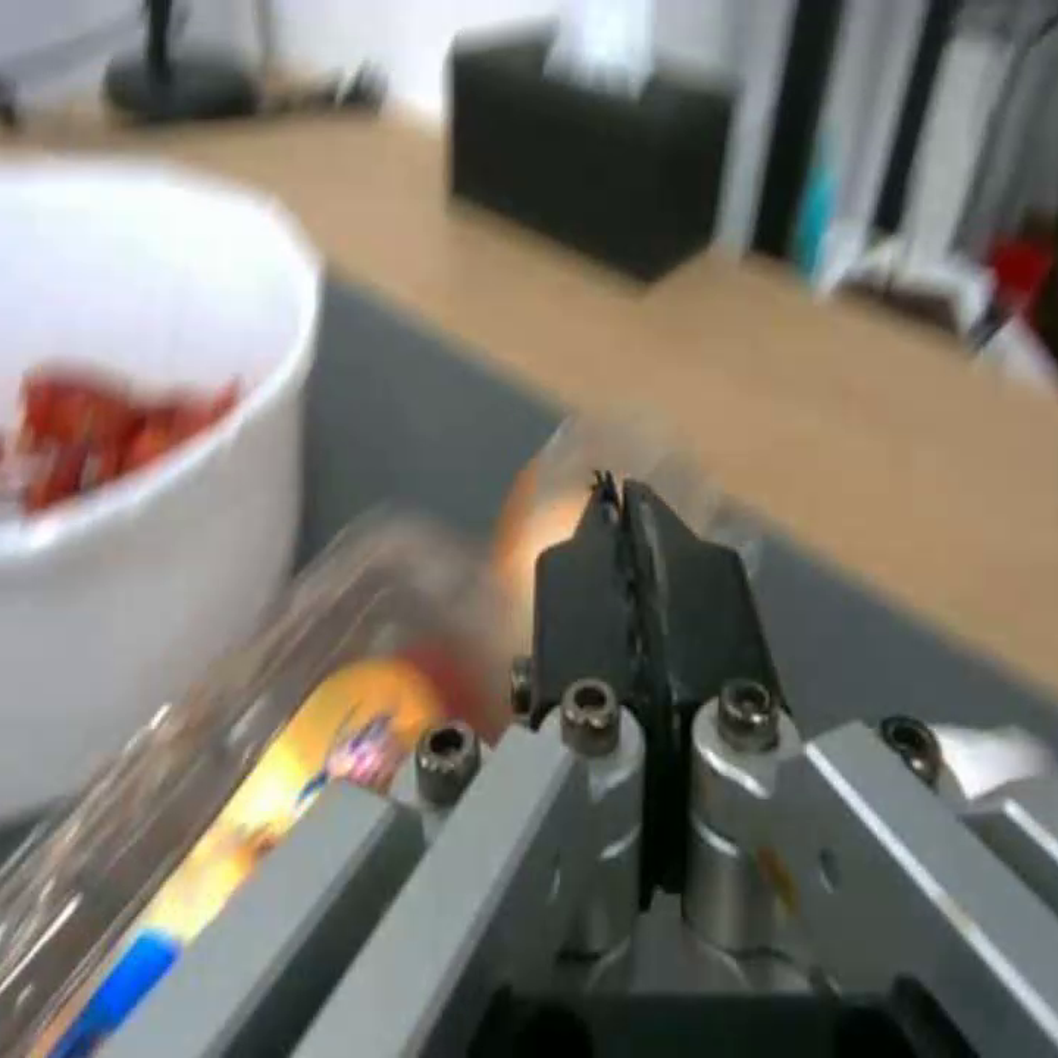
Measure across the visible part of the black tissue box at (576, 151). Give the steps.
Physical span ≈ 22.8 cm
Edges: (449, 116), (719, 192)
Span in pixels = √((719 - 449)² + (192 - 116)²) = 280 px
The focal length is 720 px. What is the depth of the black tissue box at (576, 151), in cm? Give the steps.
Distance = focal length × physical span / span in pixels = 720 × 22.8 / 280 = 58.6 cm
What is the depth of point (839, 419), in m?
0.440
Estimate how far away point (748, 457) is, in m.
0.401
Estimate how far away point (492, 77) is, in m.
0.562
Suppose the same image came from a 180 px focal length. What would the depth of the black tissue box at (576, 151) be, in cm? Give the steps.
Distance = focal length × physical span / span in pixels = 180 × 22.8 / 280 = 14.7 cm
